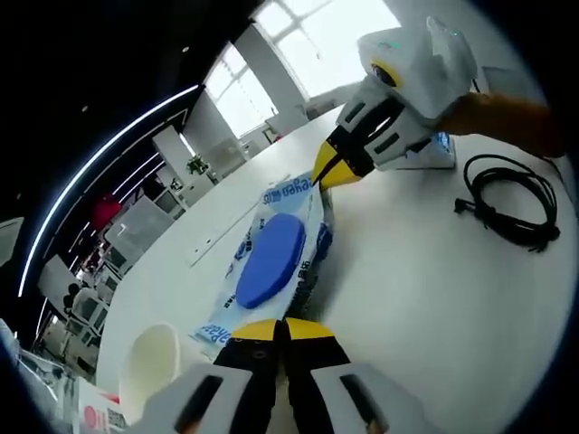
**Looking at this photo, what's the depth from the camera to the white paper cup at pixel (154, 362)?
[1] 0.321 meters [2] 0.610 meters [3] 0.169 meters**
[3] 0.169 meters

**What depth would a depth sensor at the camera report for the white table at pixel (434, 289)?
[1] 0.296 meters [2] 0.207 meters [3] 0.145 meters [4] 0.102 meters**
[4] 0.102 meters

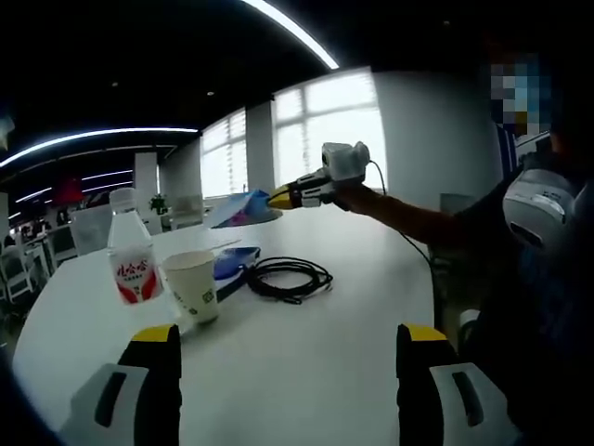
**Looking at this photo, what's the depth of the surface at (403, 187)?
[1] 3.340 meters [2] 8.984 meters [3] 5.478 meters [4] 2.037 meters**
[4] 2.037 meters

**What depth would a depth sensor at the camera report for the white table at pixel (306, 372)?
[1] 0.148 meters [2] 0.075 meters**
[1] 0.148 meters

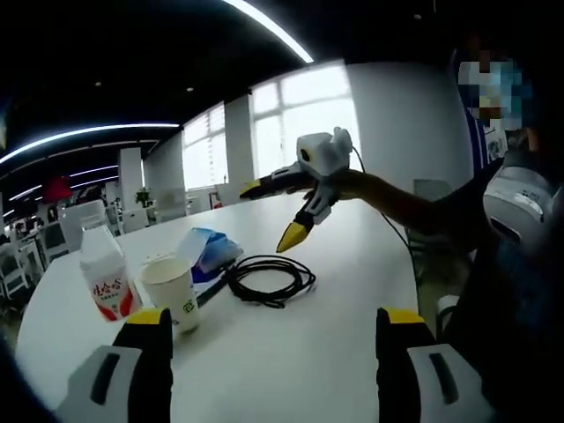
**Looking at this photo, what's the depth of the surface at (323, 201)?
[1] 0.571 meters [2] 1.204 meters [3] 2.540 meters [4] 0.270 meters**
[4] 0.270 meters

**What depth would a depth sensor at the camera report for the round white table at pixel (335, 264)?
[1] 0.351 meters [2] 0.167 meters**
[1] 0.351 meters

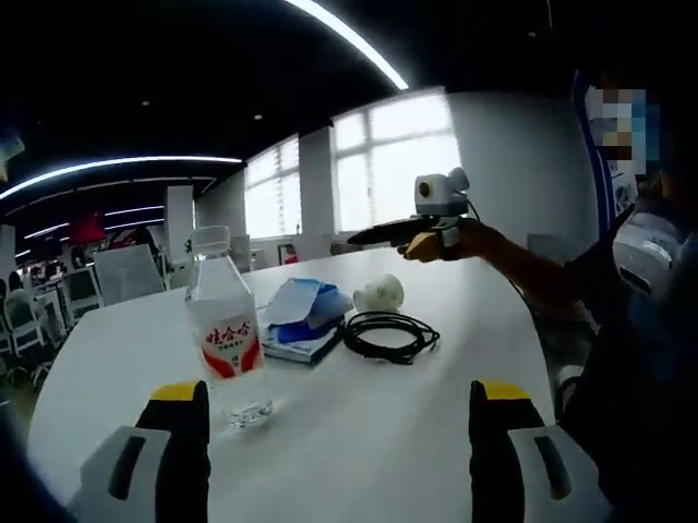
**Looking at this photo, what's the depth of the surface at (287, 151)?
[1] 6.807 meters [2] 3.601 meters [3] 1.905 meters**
[2] 3.601 meters

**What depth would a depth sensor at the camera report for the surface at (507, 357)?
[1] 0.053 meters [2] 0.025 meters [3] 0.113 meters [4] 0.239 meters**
[4] 0.239 meters

